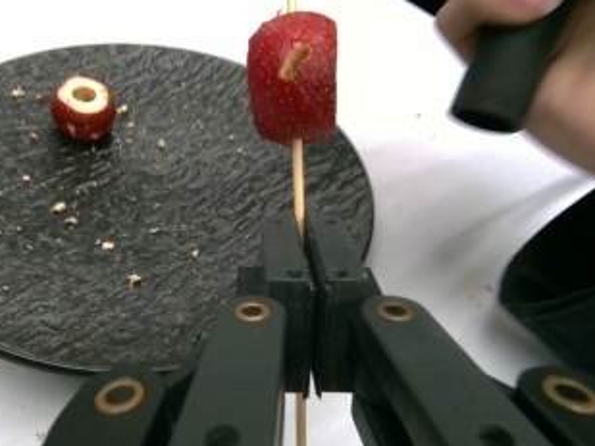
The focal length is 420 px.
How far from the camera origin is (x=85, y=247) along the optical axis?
0.158m

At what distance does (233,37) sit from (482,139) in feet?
0.678

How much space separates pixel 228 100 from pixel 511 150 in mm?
208

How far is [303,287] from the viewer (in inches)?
3.13

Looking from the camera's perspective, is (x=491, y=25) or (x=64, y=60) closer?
(x=491, y=25)

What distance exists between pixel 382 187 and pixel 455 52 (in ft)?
0.324

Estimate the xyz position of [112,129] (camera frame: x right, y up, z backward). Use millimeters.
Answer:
(-97, 49, -209)

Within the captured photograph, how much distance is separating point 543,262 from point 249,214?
0.131m

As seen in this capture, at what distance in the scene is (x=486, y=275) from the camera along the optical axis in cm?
22.3

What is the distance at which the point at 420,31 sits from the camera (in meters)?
0.439

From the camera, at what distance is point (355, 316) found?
0.076 m

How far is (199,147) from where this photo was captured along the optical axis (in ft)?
0.716

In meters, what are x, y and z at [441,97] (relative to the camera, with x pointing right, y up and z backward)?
(0.115, 0.102, -0.350)

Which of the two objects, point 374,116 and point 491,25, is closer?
point 491,25

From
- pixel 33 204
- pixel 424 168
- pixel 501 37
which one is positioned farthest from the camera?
pixel 424 168

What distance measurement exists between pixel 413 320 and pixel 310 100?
51 millimetres

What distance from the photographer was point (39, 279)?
140 millimetres

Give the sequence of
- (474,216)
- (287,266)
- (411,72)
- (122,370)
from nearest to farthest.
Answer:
(122,370) → (287,266) → (474,216) → (411,72)

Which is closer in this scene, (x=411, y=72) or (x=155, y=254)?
(x=155, y=254)

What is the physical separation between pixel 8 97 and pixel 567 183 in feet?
1.141

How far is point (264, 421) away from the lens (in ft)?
0.162

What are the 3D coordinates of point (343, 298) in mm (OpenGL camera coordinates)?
(8, -14, -78)

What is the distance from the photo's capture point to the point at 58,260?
150 millimetres
